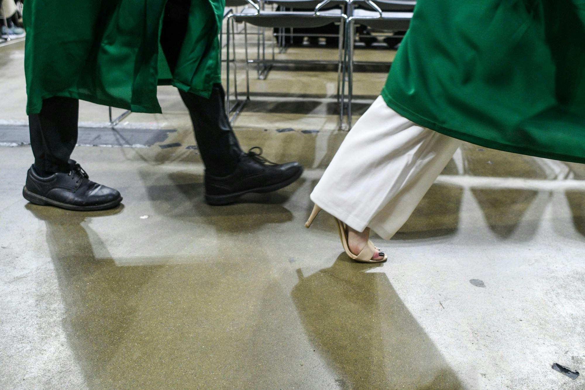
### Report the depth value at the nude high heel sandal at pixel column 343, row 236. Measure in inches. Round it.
78 inches

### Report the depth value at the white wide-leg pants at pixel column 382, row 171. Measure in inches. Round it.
70 inches

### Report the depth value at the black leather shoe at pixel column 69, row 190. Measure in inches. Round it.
88 inches

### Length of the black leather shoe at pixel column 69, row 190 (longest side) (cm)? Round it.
28 centimetres

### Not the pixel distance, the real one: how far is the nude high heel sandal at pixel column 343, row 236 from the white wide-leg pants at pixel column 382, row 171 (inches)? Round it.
10 inches

